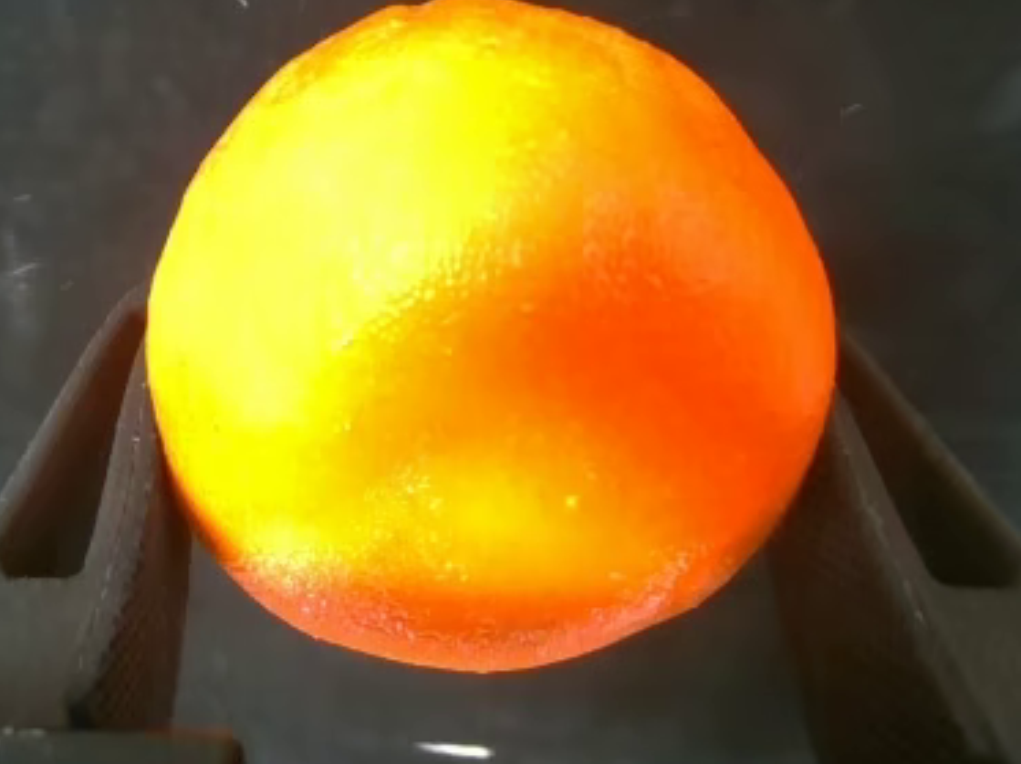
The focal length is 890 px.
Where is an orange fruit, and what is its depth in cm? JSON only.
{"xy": [491, 310], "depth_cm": 7.7}
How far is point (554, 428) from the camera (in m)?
0.080
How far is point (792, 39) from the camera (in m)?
0.156
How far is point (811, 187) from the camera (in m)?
0.169
